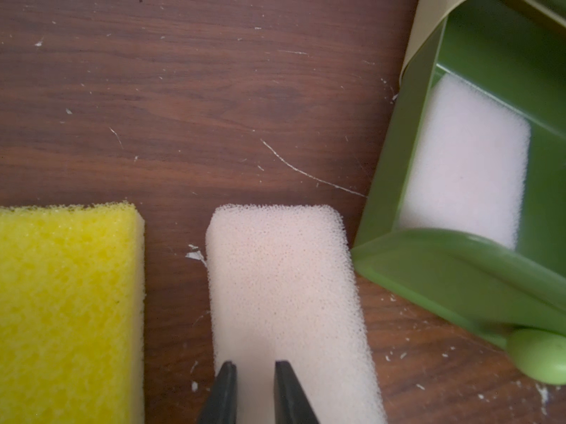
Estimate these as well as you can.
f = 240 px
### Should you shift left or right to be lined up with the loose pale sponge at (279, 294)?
Right.

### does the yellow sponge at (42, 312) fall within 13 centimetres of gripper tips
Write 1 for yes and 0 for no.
1

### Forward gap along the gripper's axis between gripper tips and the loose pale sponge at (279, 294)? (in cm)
About 2.6 centimetres.

